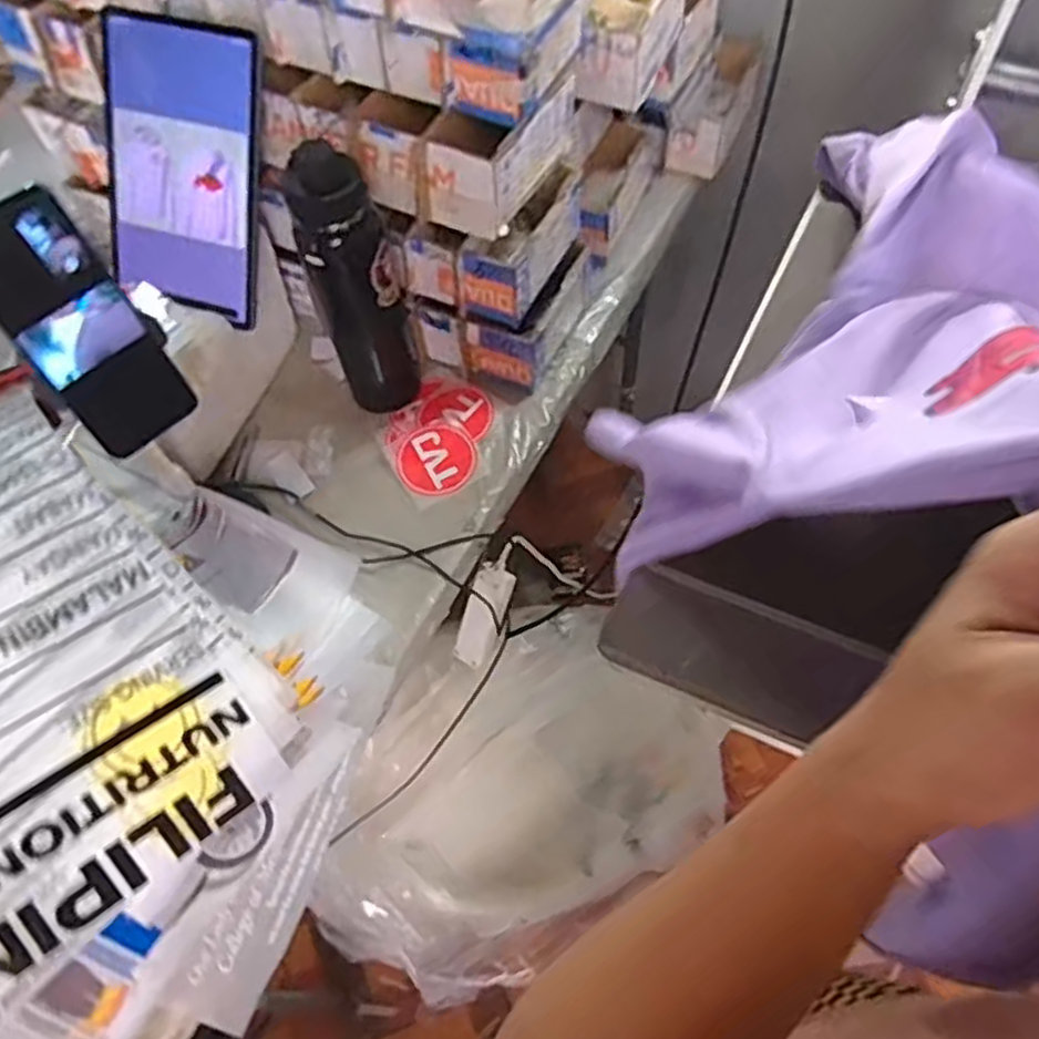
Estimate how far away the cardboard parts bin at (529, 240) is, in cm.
78.1
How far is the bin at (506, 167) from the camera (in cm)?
71.6
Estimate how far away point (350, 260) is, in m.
0.709
